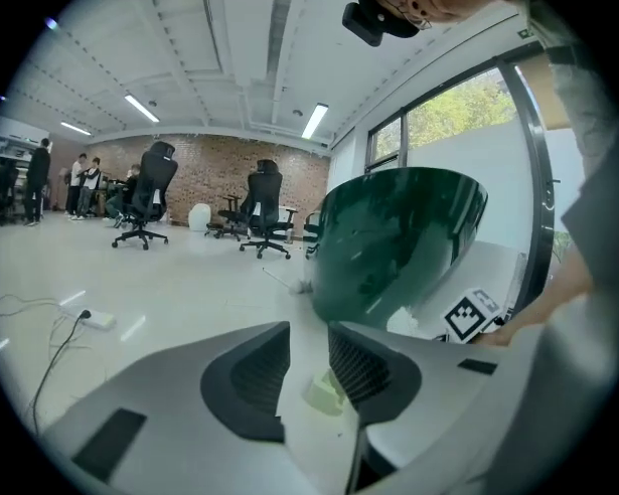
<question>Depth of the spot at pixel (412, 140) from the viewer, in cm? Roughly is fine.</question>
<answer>About 283 cm</answer>
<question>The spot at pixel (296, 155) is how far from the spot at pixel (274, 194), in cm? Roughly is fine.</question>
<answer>About 469 cm</answer>
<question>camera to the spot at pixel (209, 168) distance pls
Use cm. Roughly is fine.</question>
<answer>About 505 cm</answer>
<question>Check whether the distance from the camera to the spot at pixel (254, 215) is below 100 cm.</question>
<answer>No</answer>
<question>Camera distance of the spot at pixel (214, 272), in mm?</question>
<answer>About 1343 mm</answer>
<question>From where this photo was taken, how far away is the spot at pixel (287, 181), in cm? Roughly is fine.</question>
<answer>About 597 cm</answer>
